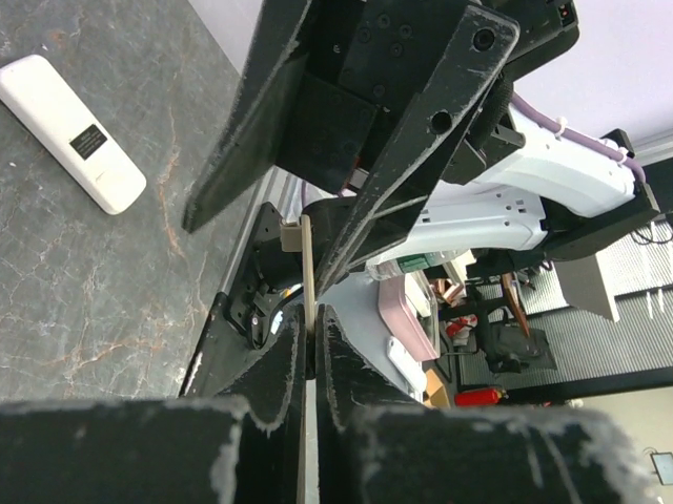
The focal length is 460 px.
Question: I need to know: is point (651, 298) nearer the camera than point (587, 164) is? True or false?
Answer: false

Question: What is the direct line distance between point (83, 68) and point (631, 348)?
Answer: 4853 millimeters

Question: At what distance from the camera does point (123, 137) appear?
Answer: 425 millimeters

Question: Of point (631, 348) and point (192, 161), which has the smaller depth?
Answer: point (192, 161)

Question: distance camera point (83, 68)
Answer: 406 millimeters

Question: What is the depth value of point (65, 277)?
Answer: 333 millimeters

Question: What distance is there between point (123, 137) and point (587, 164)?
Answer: 419 millimeters

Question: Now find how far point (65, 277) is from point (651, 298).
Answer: 5015 millimeters

